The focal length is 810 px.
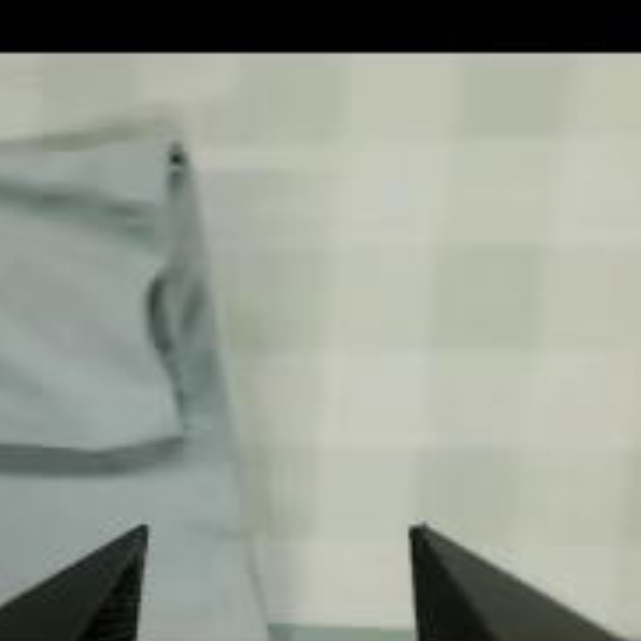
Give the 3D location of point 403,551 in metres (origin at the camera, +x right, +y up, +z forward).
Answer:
(0.033, -0.093, 0.320)

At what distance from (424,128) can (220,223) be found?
8.4cm

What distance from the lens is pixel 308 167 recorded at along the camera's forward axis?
0.309m

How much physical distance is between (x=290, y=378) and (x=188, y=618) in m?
0.114

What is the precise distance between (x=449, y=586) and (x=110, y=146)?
221mm

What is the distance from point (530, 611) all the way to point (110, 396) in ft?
0.734

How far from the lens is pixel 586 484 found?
31.0 cm

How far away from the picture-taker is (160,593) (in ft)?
1.094

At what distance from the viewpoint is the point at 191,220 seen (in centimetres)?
31.5

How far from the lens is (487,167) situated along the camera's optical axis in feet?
0.990

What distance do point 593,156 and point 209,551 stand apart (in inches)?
8.31

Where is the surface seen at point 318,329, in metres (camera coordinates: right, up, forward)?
(-0.001, -0.003, 0.315)

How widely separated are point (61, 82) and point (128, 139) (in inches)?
1.30

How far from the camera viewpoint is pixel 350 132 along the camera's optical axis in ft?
1.001

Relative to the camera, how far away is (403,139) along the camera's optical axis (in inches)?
11.94

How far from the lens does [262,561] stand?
1.073 feet

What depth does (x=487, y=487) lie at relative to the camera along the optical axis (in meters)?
0.314

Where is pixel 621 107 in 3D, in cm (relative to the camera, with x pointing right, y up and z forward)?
(10.3, 7.3, 29.5)
